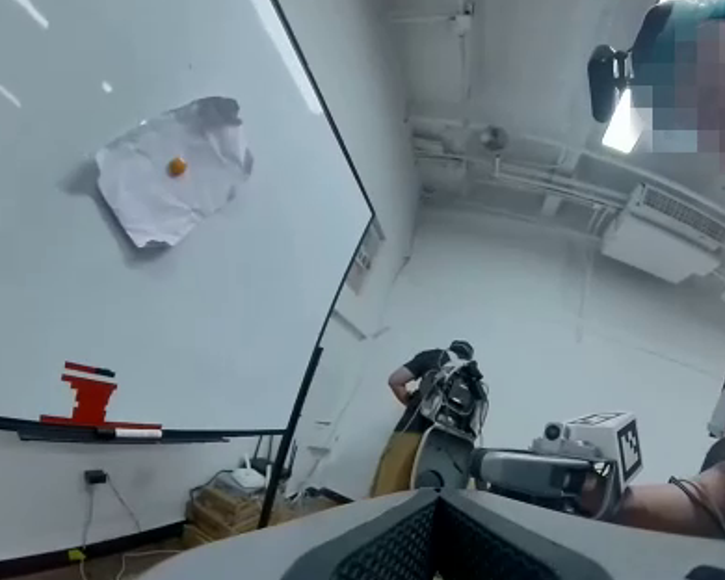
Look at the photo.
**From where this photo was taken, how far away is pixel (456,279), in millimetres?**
2530 millimetres.

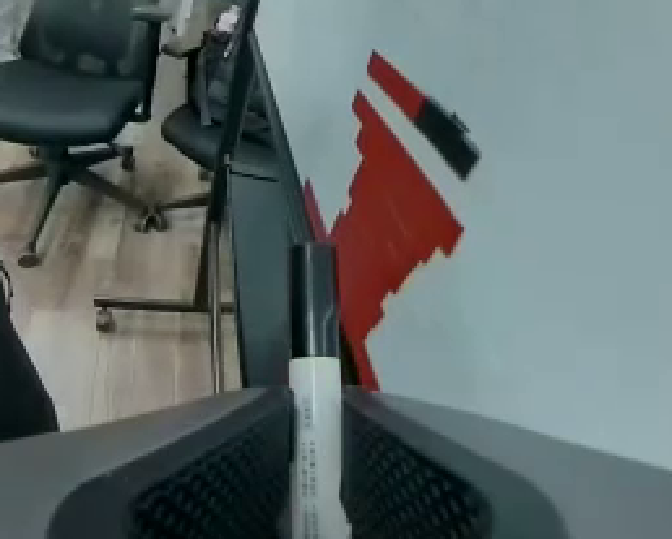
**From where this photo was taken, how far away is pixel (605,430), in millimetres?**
72 millimetres.

